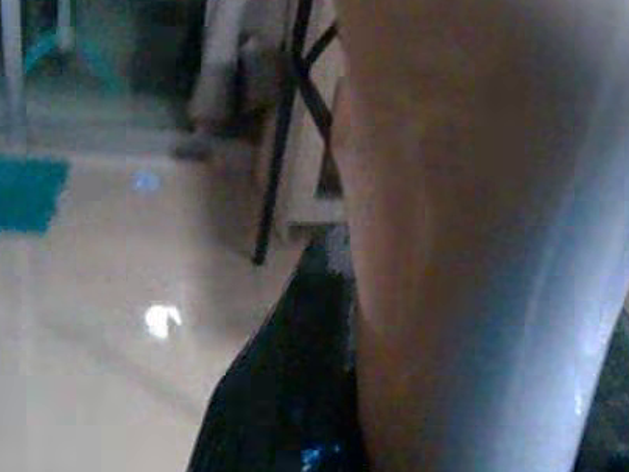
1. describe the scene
Blurry indoor shot with a big, smooth, shiny brownish shape filling much of the right side, bluish along its right edge. Behind it there's a pale glossy floor with a bright reflection, some thin dark bars, and a dark shape at the bottom. The background at the top is dim and hard to make out.
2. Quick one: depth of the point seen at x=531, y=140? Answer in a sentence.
The depth is 5.0 centimetres.
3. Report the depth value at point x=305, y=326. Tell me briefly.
Maybe 6.8 centimetres.
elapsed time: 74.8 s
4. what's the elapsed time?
74.8 s
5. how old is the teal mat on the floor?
Can't tell the mat's age from a photo.
